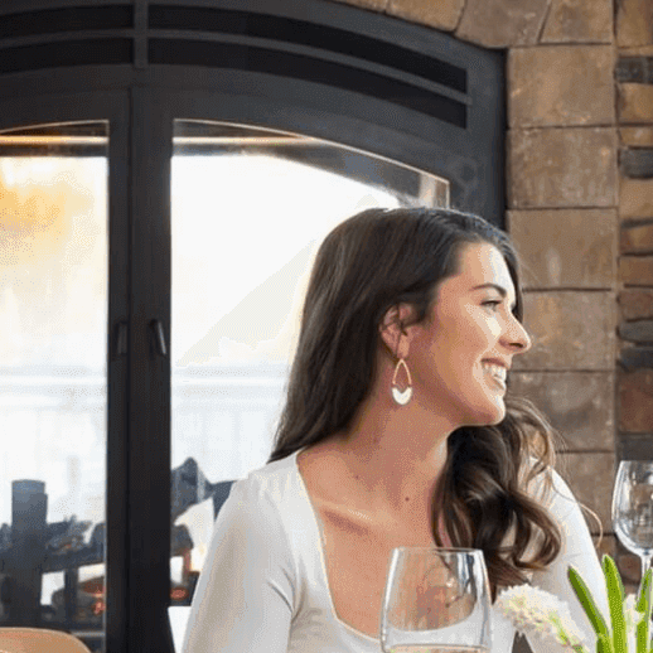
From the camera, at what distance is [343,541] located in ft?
8.39

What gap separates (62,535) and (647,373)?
52.9 inches

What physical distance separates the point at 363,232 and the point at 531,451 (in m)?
0.34

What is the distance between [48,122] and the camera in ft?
15.8

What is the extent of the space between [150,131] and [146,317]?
41 cm

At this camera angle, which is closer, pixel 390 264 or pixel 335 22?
pixel 390 264

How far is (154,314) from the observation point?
4.82 metres

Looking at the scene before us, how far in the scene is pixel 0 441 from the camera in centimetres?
481

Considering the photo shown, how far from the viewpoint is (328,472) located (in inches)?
104

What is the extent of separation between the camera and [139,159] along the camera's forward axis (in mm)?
4821

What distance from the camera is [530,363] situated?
4.81m

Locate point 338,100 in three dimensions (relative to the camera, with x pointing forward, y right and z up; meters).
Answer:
(4.88, 0.03, 0.50)

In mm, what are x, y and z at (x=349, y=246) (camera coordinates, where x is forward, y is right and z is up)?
(2756, 29, 100)

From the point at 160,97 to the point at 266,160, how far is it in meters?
0.28

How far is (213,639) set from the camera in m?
2.41

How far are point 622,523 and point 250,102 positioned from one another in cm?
280

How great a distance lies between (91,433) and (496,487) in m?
2.27

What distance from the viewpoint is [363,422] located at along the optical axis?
2682 mm

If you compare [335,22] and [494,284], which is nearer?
[494,284]

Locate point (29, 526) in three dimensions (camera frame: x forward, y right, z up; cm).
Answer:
(482, -66, -44)
